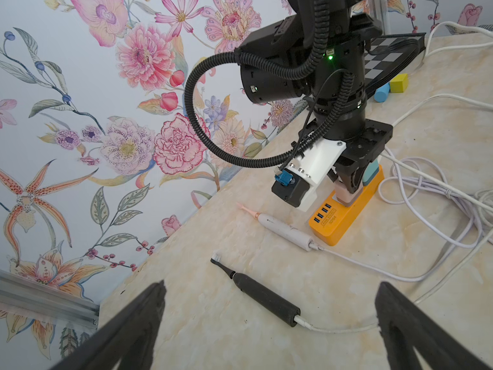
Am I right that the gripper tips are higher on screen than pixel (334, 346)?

yes

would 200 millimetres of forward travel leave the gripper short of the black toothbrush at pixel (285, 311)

no

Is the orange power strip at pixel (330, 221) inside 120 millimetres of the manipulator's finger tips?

no

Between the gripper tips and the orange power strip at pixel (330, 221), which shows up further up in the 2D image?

the orange power strip at pixel (330, 221)

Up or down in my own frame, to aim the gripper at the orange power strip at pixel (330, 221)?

down

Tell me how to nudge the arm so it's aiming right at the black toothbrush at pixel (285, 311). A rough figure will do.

right: 21 millimetres and down: 213 millimetres

